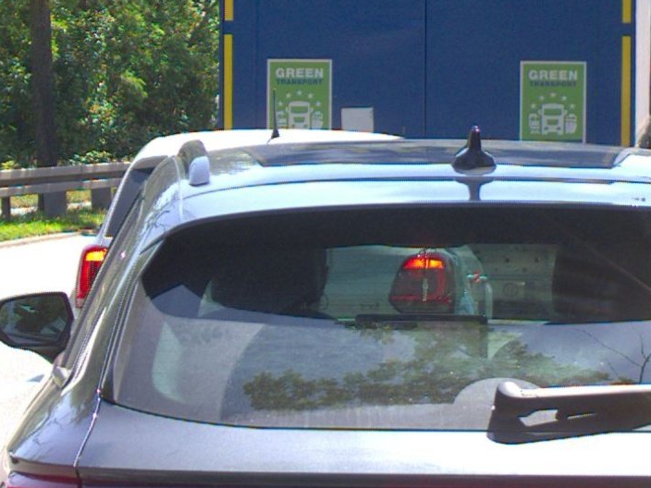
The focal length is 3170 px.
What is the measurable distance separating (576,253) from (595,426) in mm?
513

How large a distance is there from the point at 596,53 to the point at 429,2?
1065mm

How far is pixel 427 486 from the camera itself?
4.52 meters

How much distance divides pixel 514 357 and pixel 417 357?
15 cm

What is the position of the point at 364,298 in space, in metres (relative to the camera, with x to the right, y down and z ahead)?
(0.06, 0.08, 4.92)

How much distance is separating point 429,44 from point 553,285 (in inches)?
570

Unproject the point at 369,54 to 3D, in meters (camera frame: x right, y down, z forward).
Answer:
(0.27, -1.15, 19.41)

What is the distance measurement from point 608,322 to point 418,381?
31cm

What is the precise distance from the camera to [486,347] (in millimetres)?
4851

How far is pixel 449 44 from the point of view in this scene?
63.5 feet

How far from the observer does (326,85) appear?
19471 mm

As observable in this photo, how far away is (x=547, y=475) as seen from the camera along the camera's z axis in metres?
4.52

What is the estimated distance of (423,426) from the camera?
4.63 metres

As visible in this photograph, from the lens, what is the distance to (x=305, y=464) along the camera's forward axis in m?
4.60

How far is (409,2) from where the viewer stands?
63.6 feet

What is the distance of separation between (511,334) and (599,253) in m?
0.19

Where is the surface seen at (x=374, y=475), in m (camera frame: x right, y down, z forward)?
(0.07, 0.33, 4.59)

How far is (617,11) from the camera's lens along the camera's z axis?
19224 mm
